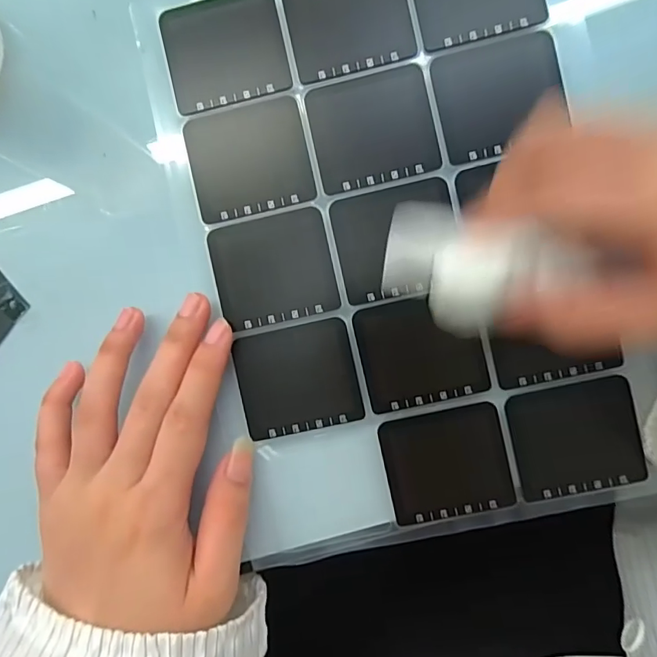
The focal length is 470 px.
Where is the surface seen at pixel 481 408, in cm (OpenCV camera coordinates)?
(7.1, 3.7, 21.7)

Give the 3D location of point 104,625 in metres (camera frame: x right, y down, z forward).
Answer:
(-0.090, 0.119, 0.183)

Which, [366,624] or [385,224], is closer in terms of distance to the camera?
[385,224]

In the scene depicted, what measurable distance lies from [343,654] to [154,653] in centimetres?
20.7

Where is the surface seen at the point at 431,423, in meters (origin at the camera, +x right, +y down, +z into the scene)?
(0.048, 0.045, 0.219)

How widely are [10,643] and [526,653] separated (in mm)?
319

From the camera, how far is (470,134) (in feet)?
0.710

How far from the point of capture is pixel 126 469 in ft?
0.639

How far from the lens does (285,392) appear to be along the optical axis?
0.221 meters

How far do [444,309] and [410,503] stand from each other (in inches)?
3.66

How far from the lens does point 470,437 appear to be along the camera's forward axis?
218mm

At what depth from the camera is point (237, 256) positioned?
0.722 ft

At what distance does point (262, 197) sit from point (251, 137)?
0.029 m

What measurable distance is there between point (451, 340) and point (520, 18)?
0.489 ft

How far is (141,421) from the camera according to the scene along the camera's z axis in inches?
7.84

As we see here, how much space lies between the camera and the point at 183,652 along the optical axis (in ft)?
0.609

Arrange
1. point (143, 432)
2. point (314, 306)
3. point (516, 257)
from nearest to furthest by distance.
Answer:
point (516, 257) → point (143, 432) → point (314, 306)

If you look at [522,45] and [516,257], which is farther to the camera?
[522,45]

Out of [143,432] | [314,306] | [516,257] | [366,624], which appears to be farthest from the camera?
[366,624]

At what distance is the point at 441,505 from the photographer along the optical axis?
0.715 ft

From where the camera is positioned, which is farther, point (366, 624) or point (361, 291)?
point (366, 624)

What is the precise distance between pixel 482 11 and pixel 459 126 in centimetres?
5.3

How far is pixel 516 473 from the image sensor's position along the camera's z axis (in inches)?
8.49
